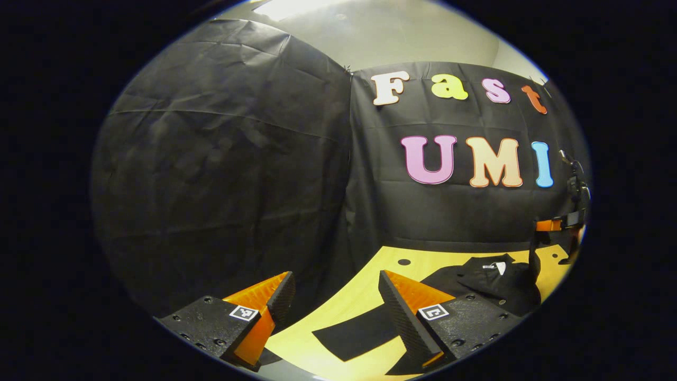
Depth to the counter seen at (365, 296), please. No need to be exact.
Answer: ~39 cm
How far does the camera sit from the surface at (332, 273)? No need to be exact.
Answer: ~85 cm
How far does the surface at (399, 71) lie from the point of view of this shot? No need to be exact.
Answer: ~81 cm
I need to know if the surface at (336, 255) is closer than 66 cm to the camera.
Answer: no
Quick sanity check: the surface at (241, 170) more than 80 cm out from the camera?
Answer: no
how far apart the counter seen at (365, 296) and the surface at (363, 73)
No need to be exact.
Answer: ~150 cm
